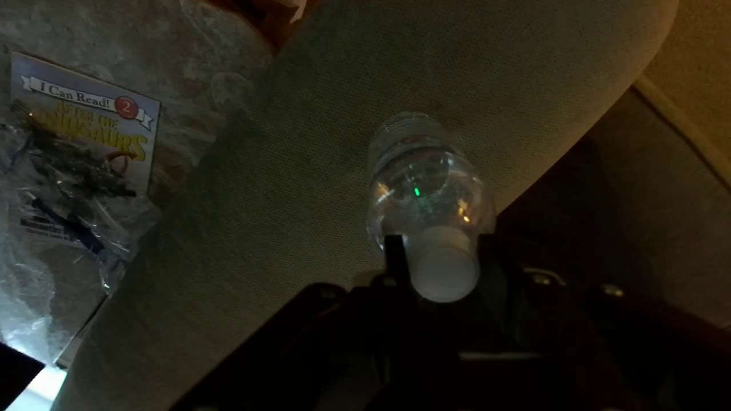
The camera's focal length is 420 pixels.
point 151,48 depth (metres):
0.453
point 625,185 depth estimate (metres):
0.643
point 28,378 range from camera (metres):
0.507
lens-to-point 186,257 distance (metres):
0.415
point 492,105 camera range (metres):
0.341
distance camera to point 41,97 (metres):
0.472
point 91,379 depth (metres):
0.497
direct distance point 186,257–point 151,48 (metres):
0.231
